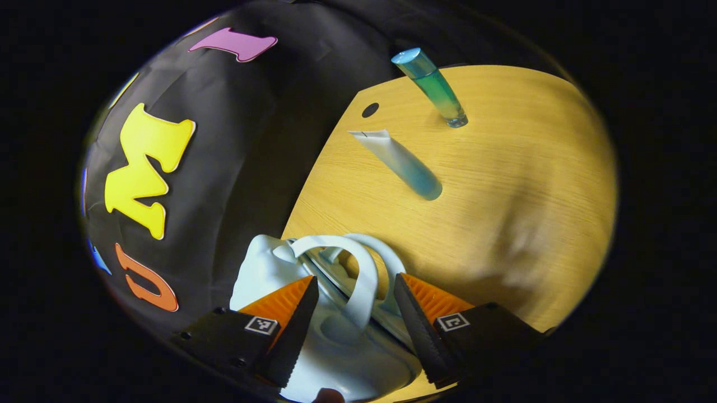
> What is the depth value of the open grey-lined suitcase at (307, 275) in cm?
I'd need a view that shows the open grey-lined suitcase, and this one doesn't.
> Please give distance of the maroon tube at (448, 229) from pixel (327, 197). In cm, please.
I can't see the maroon tube here.
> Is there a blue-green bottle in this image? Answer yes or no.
Yes.
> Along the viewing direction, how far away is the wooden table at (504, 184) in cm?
12.6 cm.
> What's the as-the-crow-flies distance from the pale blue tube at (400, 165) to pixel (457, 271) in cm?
11.8 cm.
